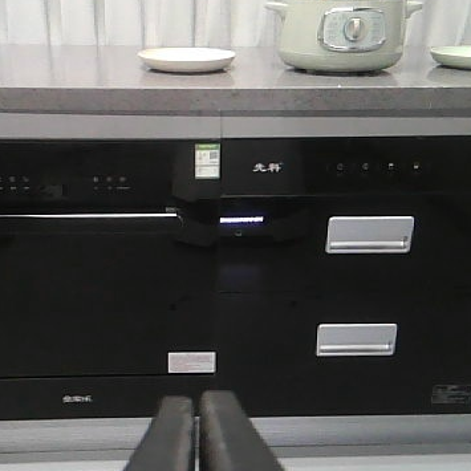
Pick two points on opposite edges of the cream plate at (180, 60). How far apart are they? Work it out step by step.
True size ≈ 17.0 cm
Edge pixels: (142, 60), (231, 60)
Size in the image = 231 - 142 = 89 px
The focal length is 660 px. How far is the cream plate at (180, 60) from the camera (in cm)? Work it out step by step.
Depth = focal length × true size / size in the image = 660 × 17.0 / 89 = 126.1 cm
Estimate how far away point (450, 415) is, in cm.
145.9
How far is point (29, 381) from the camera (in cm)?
137.0
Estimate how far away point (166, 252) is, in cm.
125.6
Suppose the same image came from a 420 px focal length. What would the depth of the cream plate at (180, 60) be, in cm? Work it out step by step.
Depth = focal length × true size / size in the image = 420 × 17.0 / 89 = 80.2 cm
